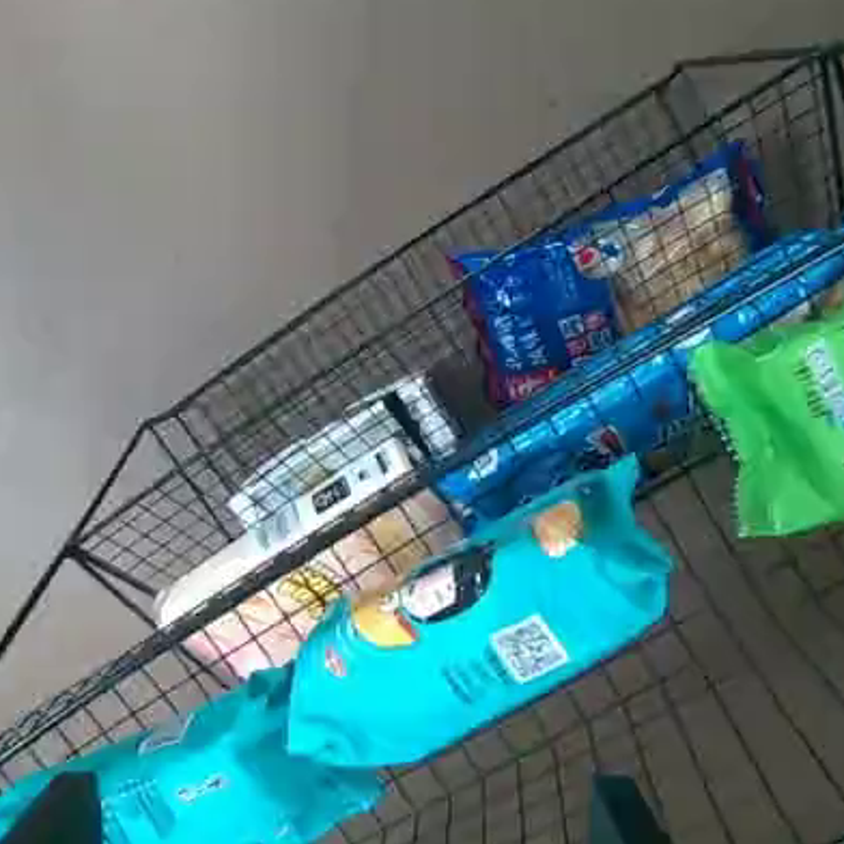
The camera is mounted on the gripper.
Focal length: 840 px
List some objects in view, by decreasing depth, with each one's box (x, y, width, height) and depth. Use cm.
blue snack bag: [450, 241, 168, 166]; 51.3 cm
blue snack bag: [562, 140, 207, 187]; 50.1 cm
pink snack bag: [157, 491, 304, 187]; 44.7 cm
teal snack bag: [289, 456, 381, 310]; 20.4 cm

